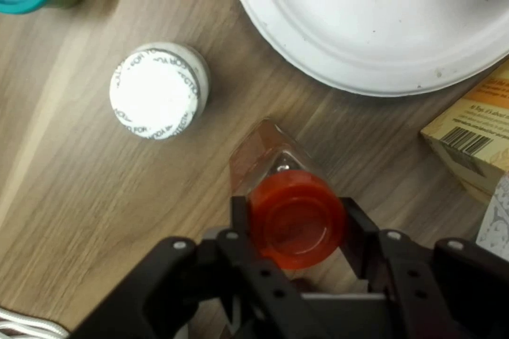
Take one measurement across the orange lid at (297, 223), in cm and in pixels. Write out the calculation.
Actual span ≈ 4.4 cm
Endpoints: (262, 180), (325, 257)
Span in pixels = sqrt((325 - 262)^2 + (257 - 180)^2) = 99 px
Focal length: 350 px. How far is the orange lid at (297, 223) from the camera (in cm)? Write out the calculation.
Depth = focal length * actual span / span in pixels = 350 * 4.4 / 99 = 15.6 cm
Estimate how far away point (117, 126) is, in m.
0.242
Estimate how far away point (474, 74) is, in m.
0.215
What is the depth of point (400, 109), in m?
0.241
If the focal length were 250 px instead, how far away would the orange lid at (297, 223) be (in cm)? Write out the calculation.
Depth = focal length * actual span / span in pixels = 250 * 4.4 / 99 = 11.1 cm
